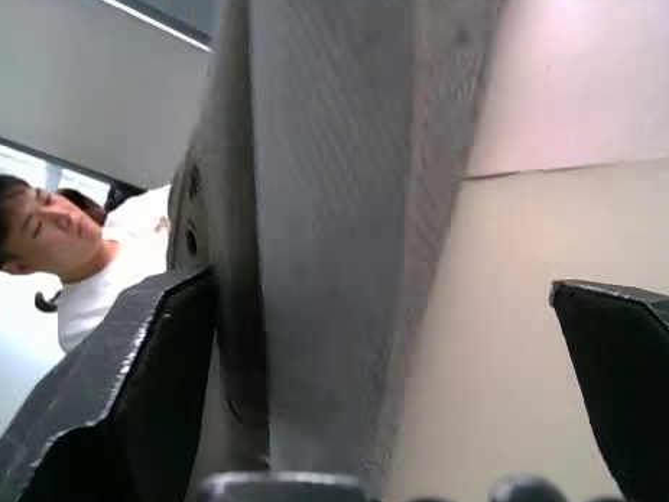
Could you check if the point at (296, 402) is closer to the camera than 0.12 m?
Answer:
Yes
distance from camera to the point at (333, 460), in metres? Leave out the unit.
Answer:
0.092
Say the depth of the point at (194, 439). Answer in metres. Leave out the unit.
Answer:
0.080
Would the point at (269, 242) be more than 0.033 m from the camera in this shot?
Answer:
Yes
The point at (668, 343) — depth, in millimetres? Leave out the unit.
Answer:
70
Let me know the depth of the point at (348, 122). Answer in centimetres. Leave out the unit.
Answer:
7.0
